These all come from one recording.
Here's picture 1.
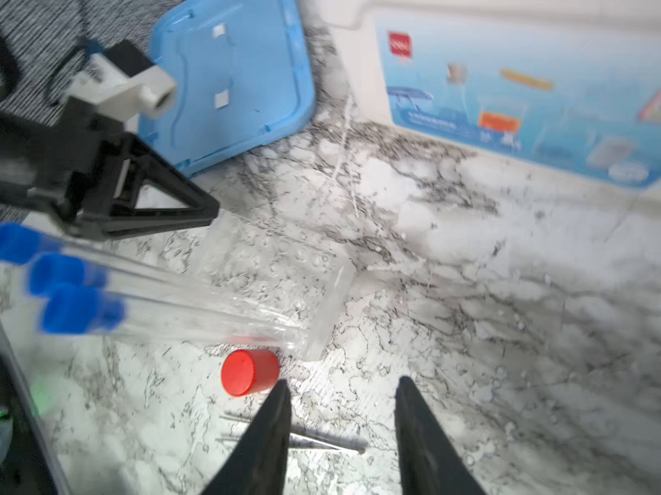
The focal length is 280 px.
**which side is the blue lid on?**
left

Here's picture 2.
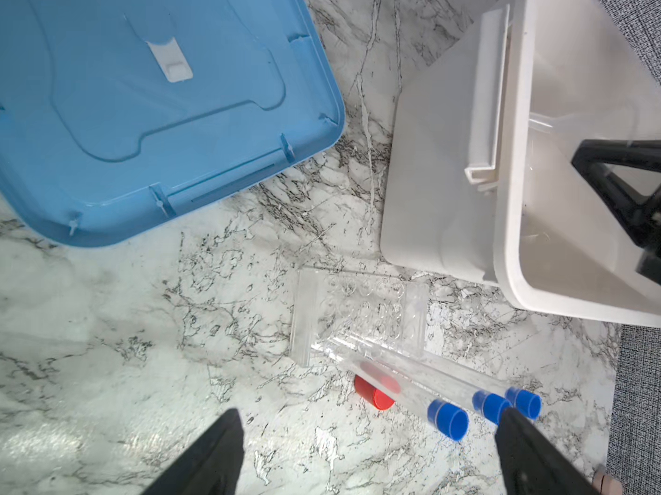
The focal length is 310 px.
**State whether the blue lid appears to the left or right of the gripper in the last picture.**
right

